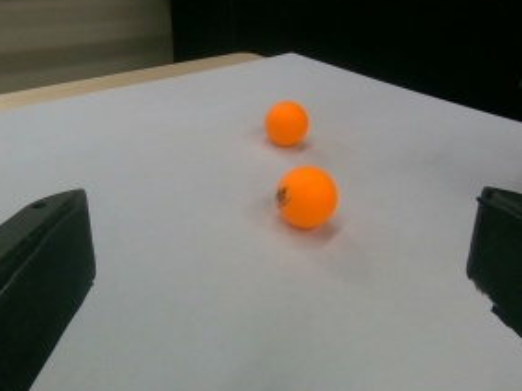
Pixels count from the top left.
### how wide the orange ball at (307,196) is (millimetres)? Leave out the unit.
38

